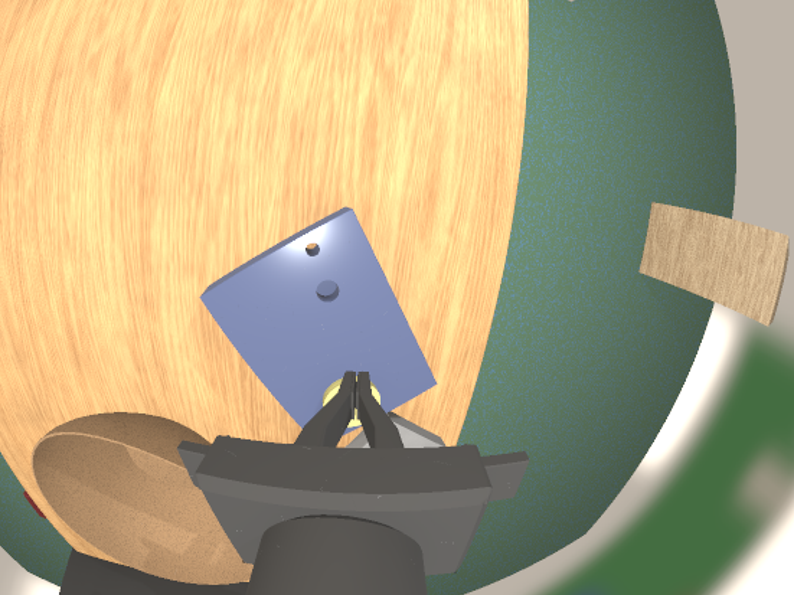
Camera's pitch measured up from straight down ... 27 degrees
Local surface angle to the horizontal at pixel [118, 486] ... 50 degrees
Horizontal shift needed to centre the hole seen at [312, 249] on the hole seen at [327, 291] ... 31 mm
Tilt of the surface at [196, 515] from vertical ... 41 degrees
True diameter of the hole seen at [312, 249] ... 10 mm
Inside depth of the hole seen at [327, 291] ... 14 mm
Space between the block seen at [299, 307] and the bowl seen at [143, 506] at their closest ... 66 mm
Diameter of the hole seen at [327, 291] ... 16 mm
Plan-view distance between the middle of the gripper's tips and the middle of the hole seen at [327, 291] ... 31 mm
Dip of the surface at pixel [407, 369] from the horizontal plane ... 0 degrees
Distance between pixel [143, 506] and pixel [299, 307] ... 314 mm
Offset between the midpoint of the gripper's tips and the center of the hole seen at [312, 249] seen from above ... 62 mm
